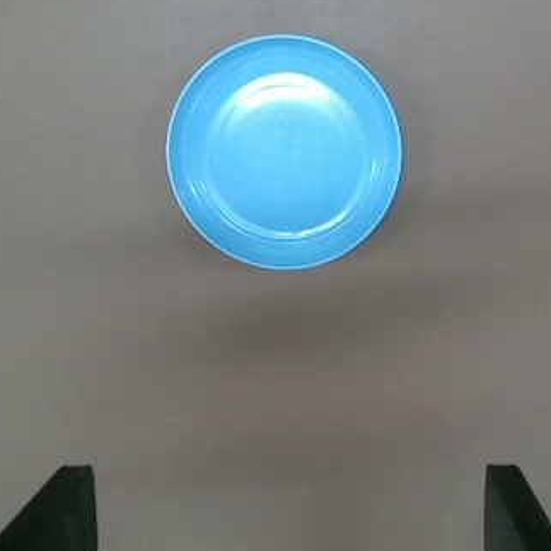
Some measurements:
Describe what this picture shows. A glossy blue plate sits on a plain greyish-brown surface, with two dark gripper fingers visible at the bottom corners.
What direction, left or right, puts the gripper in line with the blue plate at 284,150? Left
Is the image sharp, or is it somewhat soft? Somewhat soft and slightly grainy.
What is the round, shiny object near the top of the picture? It is a blue plate.
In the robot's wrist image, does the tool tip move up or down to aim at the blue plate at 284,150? Up
